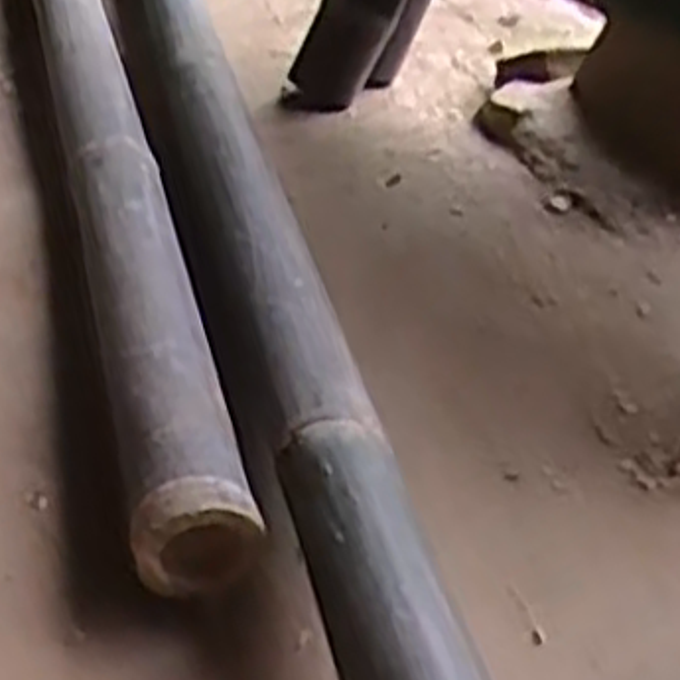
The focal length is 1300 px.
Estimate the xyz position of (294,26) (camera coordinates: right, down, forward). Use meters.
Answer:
(-0.044, -0.305, 1.262)

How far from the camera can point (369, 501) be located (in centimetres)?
64.7

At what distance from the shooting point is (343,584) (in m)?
0.610

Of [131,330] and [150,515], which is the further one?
[131,330]

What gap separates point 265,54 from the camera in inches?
47.79

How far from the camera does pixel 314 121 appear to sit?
1.141 metres

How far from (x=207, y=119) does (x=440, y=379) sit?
28.6 centimetres

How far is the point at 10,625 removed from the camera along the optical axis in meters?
0.680

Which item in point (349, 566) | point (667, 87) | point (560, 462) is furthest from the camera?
point (667, 87)

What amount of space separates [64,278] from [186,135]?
0.179 meters

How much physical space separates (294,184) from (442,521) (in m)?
0.348

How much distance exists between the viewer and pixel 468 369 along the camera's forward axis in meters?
0.883

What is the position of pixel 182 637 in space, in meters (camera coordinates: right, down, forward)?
(-0.083, 0.156, 0.680)

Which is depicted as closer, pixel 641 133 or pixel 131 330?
pixel 131 330

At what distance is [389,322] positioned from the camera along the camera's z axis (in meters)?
0.912

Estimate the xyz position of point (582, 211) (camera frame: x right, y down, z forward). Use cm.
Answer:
(19.1, -10.2, 104.8)

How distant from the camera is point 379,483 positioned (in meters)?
0.659

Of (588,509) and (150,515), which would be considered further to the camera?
(588,509)

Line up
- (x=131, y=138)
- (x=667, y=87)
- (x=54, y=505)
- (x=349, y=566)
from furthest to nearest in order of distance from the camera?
1. (x=667, y=87)
2. (x=131, y=138)
3. (x=54, y=505)
4. (x=349, y=566)

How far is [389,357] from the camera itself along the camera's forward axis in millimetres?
883

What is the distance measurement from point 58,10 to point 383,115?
0.301m

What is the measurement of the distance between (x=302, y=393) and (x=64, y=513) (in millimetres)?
155

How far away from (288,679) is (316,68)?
0.623m
